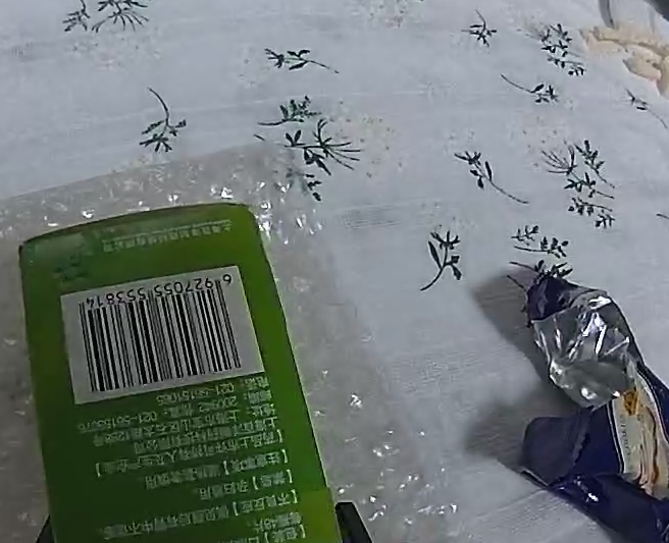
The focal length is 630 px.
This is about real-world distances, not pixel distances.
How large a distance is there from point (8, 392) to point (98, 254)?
0.201 ft

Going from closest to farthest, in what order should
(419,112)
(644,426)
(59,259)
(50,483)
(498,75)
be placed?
(50,483) < (59,259) < (644,426) < (419,112) < (498,75)

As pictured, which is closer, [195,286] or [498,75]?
[195,286]

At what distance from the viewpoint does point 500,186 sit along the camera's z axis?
0.766 ft

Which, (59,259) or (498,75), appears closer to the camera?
(59,259)

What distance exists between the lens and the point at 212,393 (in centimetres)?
10.3

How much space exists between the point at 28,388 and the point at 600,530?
17.4 cm

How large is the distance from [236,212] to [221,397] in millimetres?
38

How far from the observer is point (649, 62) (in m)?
0.33

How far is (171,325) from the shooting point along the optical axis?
4.23 inches

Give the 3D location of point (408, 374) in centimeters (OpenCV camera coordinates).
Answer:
(2.2, 2.9, 18.0)

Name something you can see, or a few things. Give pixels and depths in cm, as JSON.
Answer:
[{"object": "small carton", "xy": [170, 400], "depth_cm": 10.1}, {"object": "crumpled dark blue snack wrapper", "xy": [614, 421], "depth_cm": 15.4}]

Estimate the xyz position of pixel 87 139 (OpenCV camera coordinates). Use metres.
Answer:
(-0.079, -0.046, 0.193)

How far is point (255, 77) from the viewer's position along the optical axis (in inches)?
8.94

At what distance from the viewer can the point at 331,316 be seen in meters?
0.18

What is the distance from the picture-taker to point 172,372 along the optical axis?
4.07 inches

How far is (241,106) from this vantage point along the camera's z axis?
0.22 meters

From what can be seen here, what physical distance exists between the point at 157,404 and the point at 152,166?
11.2cm
